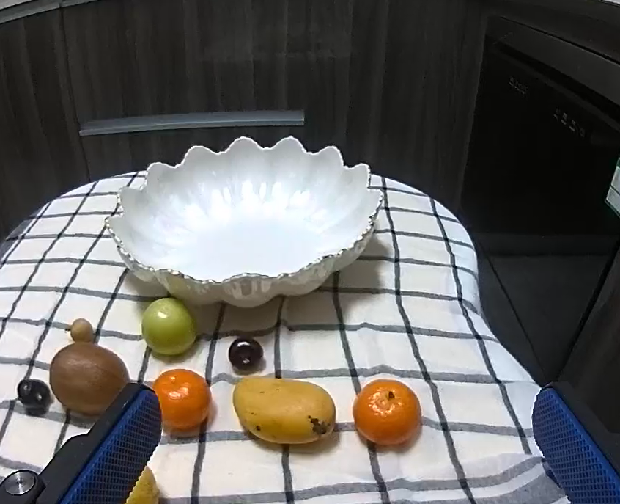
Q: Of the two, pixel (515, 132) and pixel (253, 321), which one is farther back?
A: pixel (515, 132)
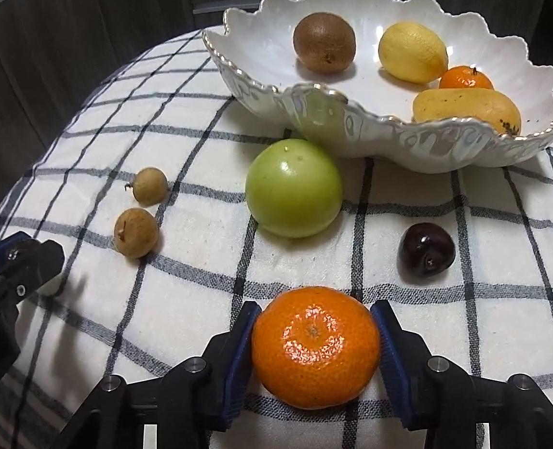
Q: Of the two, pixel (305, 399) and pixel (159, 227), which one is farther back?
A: pixel (159, 227)
